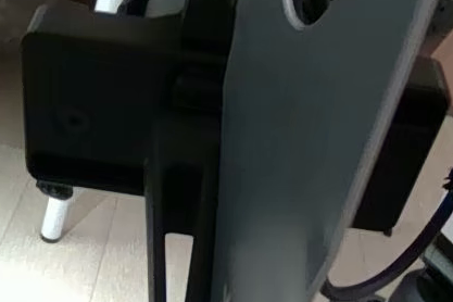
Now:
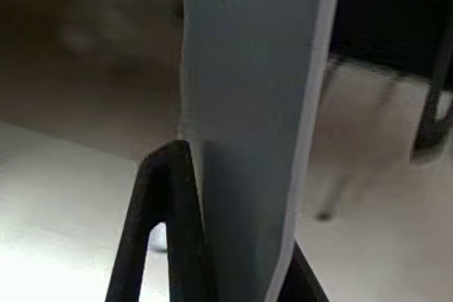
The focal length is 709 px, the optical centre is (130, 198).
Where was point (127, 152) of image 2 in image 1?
[10, 139]
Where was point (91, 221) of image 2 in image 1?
out of view
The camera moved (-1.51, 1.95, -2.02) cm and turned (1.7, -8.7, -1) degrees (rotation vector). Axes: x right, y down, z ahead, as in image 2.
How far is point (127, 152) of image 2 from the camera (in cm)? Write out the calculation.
Same point in image 1: (10, 139)
Lens distortion: small
Corrected for the turn = (10, 139) rotated by (-1.7, 8.7, 1) degrees = (120, 160)
Parallax in y = 160 − 152 = 8 px, too small to triangulate
Depth ≈ 166.4 cm
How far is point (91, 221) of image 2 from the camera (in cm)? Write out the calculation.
Same point in image 1: out of view, so can't triangulate
Depth ≈ 145.4 cm
